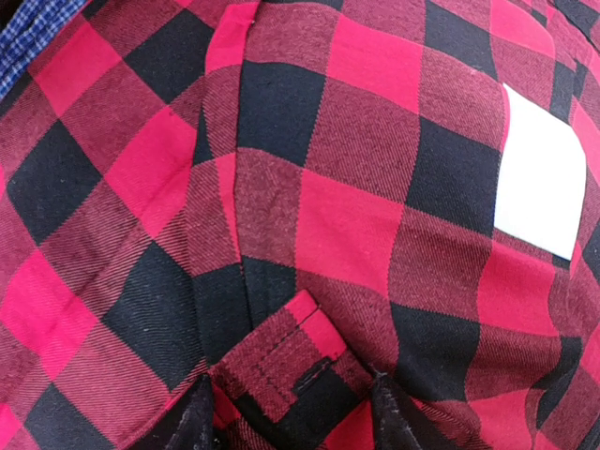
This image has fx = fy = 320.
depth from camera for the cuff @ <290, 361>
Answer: approximately 9.0 centimetres
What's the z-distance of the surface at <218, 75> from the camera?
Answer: approximately 11.0 centimetres
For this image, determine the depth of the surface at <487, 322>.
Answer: approximately 10.1 centimetres
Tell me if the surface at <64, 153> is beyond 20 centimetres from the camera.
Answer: no
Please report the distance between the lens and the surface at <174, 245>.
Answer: approximately 10.1 centimetres
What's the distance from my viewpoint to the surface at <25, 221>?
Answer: approximately 10.0 centimetres
